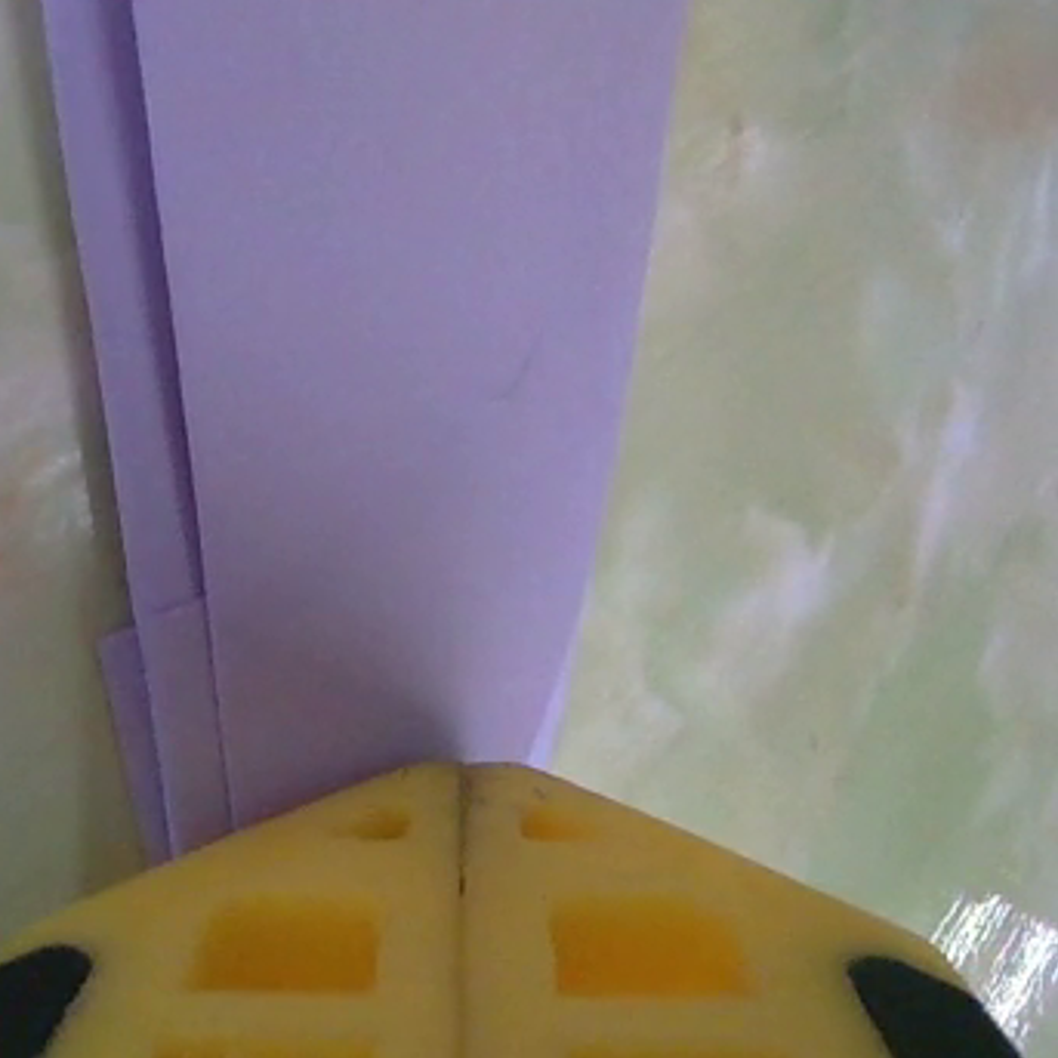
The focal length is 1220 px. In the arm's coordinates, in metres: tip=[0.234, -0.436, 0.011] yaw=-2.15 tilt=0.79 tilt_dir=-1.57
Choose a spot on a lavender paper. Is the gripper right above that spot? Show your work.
Lavender paper: at (390, 251)
Where the gripper would land: (457, 749)
Gap right in the image ≈ -0.008 m
Gap up in the image ≈ 0.039 m
Image right, in the arm's axes = (cos(yaw), sin(yaw)) = (cos(-2.15), sin(-2.15)) = (-0.547, -0.837)
Image up, in the arm's axes = (-sin(yaw), cos(yaw)) = (0.837, -0.547)
Move = gap right × image right + gap up × image up = -0.008 × (-0.547, -0.837) + 0.039 × (0.837, -0.547) = (0.037, -0.015) m
Target = tip + move = (0.234, -0.436) + (0.037, -0.015) = (0.271, -0.451) m
Length of the move = √(0.037² + (-0.015)²) = 0.040 m
Lined up (within 0.02 m)? 0.040 ≥ 0.02, so no
